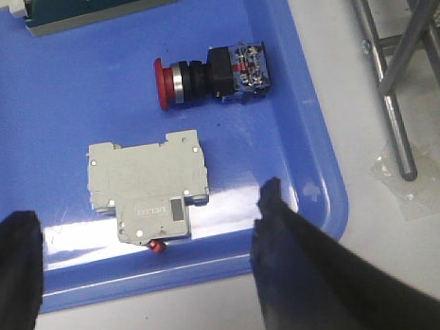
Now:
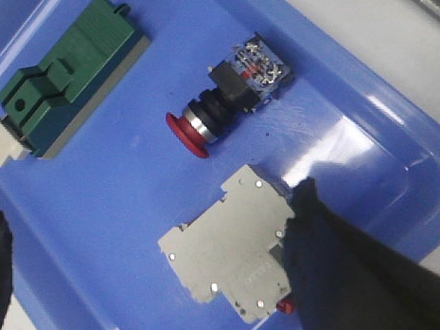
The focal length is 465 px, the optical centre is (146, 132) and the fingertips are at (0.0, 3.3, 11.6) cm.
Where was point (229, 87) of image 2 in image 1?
[218, 69]
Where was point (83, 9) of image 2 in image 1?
out of view
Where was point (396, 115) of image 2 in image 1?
[319, 162]
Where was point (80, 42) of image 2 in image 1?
out of view
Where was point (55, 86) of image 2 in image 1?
out of view
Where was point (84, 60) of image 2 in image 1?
out of view
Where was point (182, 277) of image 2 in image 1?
[91, 182]
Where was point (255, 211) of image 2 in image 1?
[179, 167]
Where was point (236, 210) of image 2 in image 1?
[166, 157]
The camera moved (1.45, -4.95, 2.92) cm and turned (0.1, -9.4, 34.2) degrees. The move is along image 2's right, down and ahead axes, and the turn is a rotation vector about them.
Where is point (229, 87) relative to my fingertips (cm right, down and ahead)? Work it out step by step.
Match in image 1: (218, 69)
Lens distortion: small
With the camera's turn undone = (218, 69) rotated by (-0.1, 9.4, -34.2) degrees = (244, 15)
Parallax in y = 15 − 87 = -72 px
Pixels from centre = 15 − 132 = -117 px
Depth = (focal length × move down − pixels from centre × move ahead) ÷ parallax = (465 × (-4.95) − (-117) × 2.92) ÷ (-72) = (-2301.75 − (-341.64)) ÷ (-72) = -1960.11 ÷ (-72) = 27.2 cm
Right of the camera = (x − centre x) × depth ÷ focal length = (229 − 146) × 27.2 ÷ 465 = 4.9 cm
Down from the camera = (y − centre y) × depth ÷ focal length = (87 − 132) × 27.2 ÷ 465 = -2.6 cm
Offset = (right, down, depth) − fingertips = (4.9, -2.6, 27.2) − (0.0, 3.3, 11.6) = (4.9, -5.9, 15.6) cm
Is that point where the fingertips would close? no
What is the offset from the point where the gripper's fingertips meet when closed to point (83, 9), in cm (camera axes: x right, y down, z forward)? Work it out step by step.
Match in image 1: out of view, so can't triangulate
Depth by eye ≈ 31.3 cm
Right of the camera = (x − centre x) × depth ÷ focal length = (83 − 146) × 31.3 ÷ 465 = -4.2 cm
Down from the camera = (y − centre y) × depth ÷ focal length = (9 − 132) × 31.3 ÷ 465 = -8.3 cm
Offset = (right, down, depth) − fingertips = (-4.2, -8.3, 31.3) − (0.0, 3.3, 11.6) = (-4.2, -11.6, 19.7) cm
Is that point where the fingertips would close? no
